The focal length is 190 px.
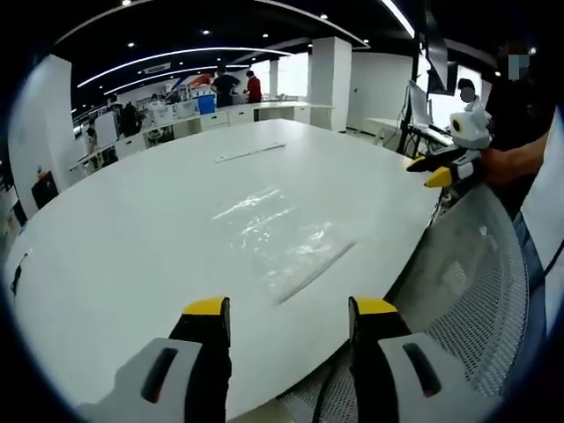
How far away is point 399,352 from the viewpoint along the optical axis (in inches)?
1.76

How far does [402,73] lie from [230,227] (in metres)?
5.406

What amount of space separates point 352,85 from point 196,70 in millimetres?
5382

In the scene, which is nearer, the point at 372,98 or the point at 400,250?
the point at 400,250

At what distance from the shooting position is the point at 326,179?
48.6 centimetres

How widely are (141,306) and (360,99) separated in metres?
5.779

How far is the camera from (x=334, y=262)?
10.47 inches

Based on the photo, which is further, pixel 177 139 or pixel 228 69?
pixel 228 69

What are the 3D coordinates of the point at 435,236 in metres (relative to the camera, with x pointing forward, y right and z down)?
(0.288, 0.303, 0.051)

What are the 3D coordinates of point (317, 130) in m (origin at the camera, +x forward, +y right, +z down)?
(1.010, 0.180, -0.471)

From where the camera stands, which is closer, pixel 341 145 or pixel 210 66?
pixel 341 145

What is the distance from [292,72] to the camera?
4798 mm

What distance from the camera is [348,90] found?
3974mm

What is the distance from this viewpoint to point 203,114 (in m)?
2.180

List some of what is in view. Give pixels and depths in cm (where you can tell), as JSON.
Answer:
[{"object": "white bench", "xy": [132, 229], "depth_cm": 29.8}, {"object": "clear plastic zip bag", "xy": [275, 236]}]

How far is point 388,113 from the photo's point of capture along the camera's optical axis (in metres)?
3.911

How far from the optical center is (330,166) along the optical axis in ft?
1.851

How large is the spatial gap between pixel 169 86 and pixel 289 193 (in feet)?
23.882
